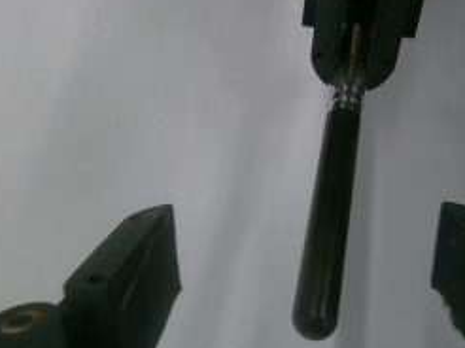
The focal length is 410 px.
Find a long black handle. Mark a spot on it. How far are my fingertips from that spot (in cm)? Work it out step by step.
Where the fingertips would meet: pixel (301, 231), depth ≈ 11.4 cm
Long black handle: pixel (318, 295), depth ≈ 10.3 cm
Forward = object depth − fingertip depth = 10.3 − 11.4 = -1.1 cm
Right of the fingertips ≈ 0.3 cm
Down from the fingertips ≈ 1.6 cm
Total distance = √(forward² + right² + down²) = √((-1.1)² + 0.3² + 1.6²) = 2.0 cm
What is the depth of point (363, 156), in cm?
20.4
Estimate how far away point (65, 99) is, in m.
0.217
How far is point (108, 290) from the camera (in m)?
0.066
